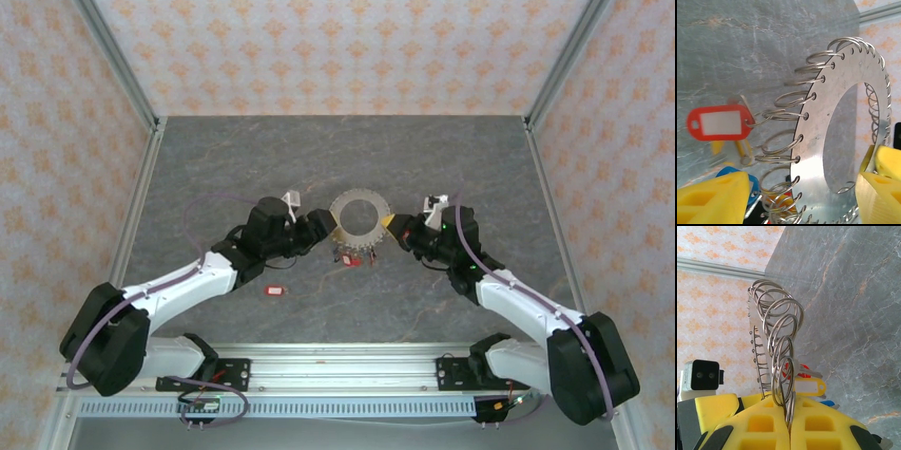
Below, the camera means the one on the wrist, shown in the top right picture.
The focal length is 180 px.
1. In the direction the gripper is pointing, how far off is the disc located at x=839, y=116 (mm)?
399
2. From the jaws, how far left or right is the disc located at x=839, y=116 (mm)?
right by 106
